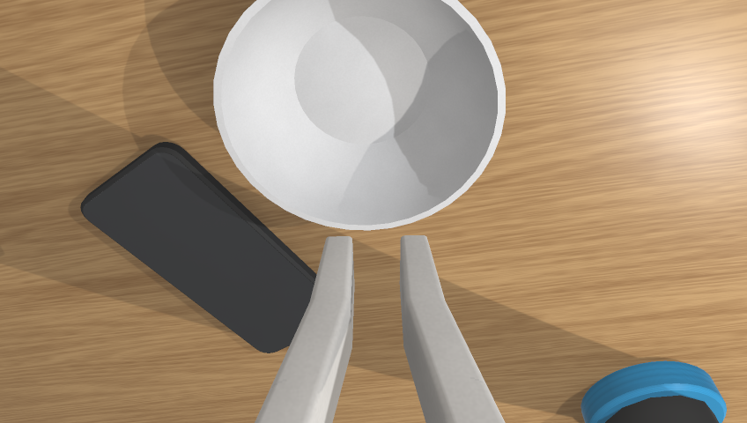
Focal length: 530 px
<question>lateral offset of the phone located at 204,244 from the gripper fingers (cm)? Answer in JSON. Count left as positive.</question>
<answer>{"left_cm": 9.1}</answer>
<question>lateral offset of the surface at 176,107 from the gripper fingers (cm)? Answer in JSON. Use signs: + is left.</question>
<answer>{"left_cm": 9.1}</answer>
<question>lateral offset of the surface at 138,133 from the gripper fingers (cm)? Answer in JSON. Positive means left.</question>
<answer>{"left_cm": 11.2}</answer>
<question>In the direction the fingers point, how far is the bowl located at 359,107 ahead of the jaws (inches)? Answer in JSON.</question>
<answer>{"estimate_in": 4.8}</answer>
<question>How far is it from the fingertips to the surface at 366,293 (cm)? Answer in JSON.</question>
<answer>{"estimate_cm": 19.1}</answer>
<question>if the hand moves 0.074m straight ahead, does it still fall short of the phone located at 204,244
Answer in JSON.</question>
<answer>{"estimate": true}</answer>
